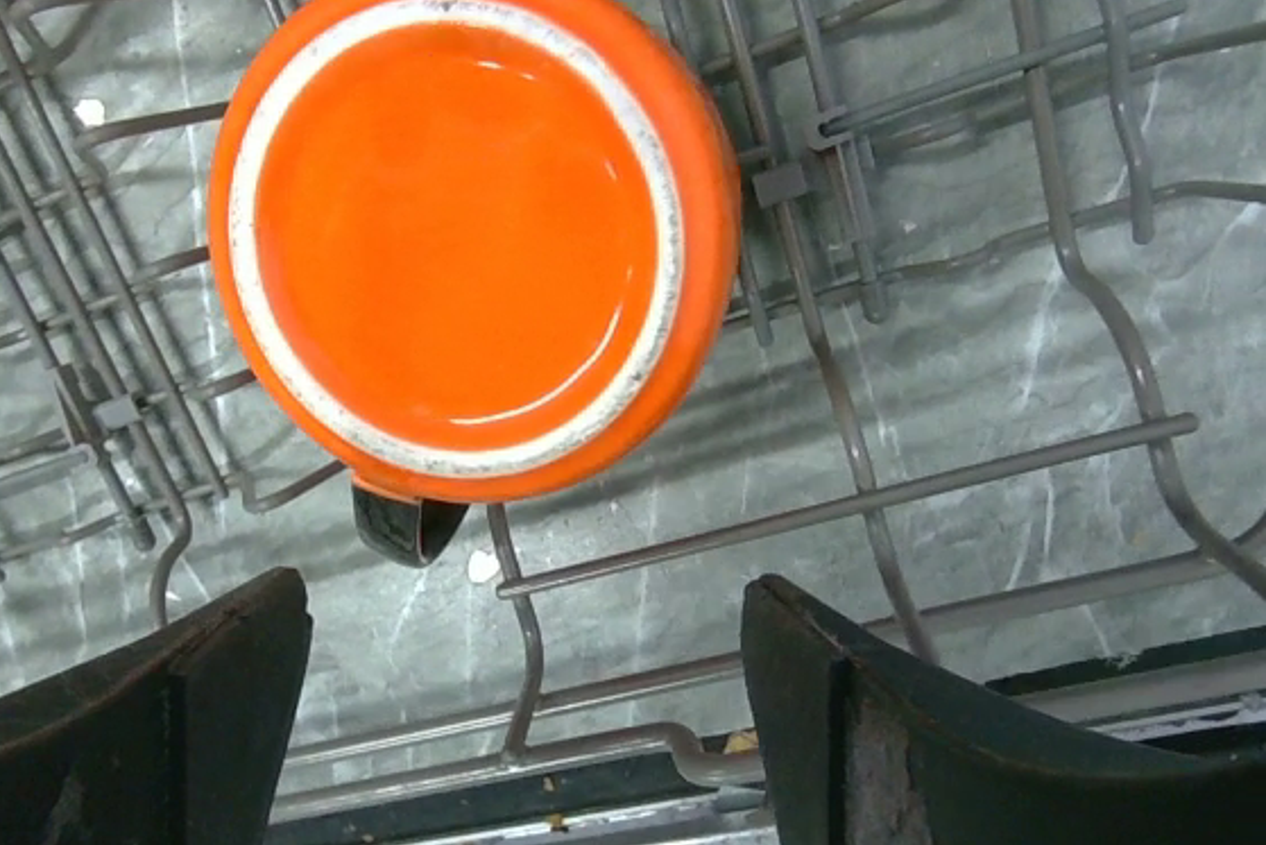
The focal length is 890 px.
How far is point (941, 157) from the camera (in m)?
0.206
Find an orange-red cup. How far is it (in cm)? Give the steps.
Location: (476, 220)
Edge pixels: (281, 24), (644, 438)
Apparent size = sqrt((644 - 281)^2 + (438 - 24)^2) = 551 px
Actual size ≈ 8.0 cm
Depth = focal length * actual size / apparent size = 890 * 8.0 / 551 = 12.9 cm
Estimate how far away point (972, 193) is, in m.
0.208
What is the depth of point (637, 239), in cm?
12.8
